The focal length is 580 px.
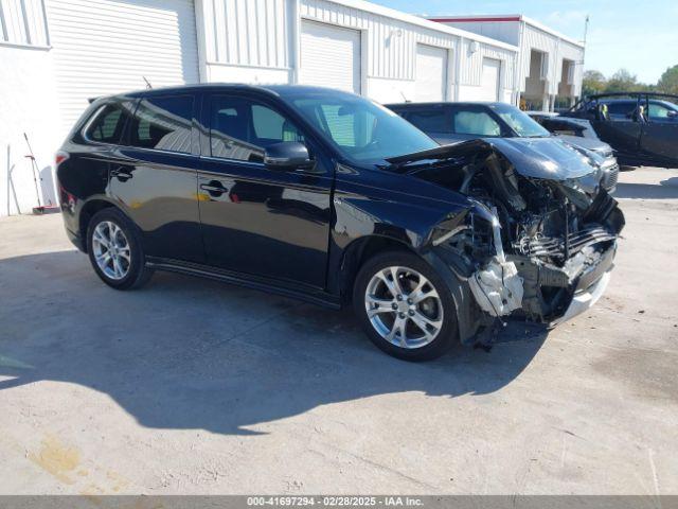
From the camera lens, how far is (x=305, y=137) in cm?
432

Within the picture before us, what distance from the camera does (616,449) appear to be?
311cm

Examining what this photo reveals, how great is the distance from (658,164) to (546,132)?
4.59m

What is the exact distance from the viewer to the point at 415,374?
3.93m

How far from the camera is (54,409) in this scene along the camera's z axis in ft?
11.7

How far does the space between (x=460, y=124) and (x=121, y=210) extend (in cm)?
608

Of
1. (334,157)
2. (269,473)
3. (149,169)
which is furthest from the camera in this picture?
(149,169)

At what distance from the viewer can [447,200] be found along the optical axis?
3756 millimetres

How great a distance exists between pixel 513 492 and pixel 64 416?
102 inches

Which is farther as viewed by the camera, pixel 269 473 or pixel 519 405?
pixel 519 405

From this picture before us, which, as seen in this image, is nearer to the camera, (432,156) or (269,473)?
(269,473)

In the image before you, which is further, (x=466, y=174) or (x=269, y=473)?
(x=466, y=174)

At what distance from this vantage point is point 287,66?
14.5 meters

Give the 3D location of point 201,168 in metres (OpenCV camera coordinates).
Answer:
(-1.13, -0.71, 4.79)

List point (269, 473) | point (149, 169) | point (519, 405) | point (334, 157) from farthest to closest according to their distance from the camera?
point (149, 169)
point (334, 157)
point (519, 405)
point (269, 473)

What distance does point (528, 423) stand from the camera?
3.37 metres

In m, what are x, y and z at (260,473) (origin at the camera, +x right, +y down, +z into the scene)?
(-0.40, 1.10, 2.94)

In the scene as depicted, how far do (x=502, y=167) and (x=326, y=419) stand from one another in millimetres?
2050

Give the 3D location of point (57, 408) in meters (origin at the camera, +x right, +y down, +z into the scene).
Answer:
(-1.73, 0.95, 3.59)

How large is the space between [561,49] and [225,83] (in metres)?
41.3

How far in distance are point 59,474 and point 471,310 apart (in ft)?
8.35

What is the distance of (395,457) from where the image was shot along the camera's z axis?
10.0 ft

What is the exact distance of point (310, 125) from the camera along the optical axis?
14.3ft
